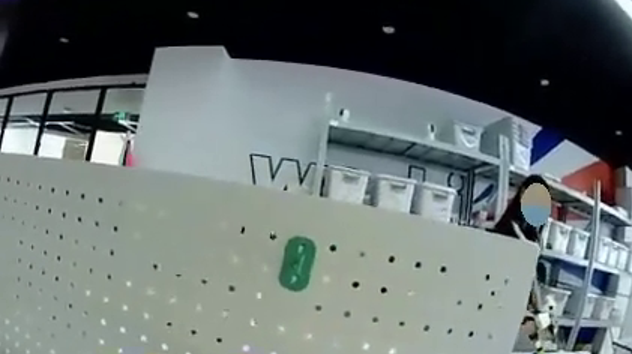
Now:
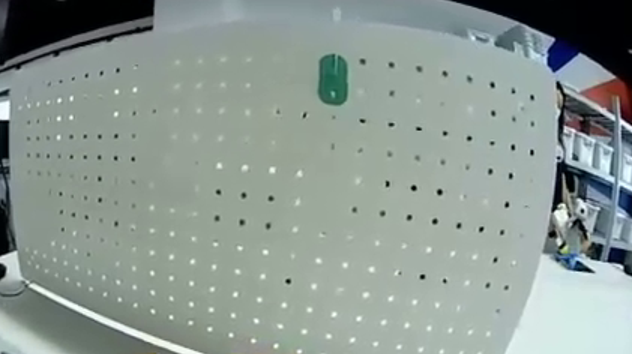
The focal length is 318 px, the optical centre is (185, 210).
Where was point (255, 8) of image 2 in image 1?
[249, 82]
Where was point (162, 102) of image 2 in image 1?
[122, 246]
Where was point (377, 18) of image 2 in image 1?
[367, 104]
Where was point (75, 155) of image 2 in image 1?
[34, 266]
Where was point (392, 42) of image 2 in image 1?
[371, 228]
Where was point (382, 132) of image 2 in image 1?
[336, 321]
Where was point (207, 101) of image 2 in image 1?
[166, 258]
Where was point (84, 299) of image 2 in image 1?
out of view
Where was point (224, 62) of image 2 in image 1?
[188, 221]
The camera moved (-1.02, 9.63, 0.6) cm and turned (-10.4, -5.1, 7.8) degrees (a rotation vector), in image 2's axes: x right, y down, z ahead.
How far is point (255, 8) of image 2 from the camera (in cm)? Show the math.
Match in image 1: (249, 82)
Lens distortion: too large to triangulate
Depth by eye ≈ 241.0 cm
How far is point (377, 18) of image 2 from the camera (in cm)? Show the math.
Match in image 1: (367, 104)
Lens distortion: too large to triangulate
Depth by eye ≈ 197.5 cm
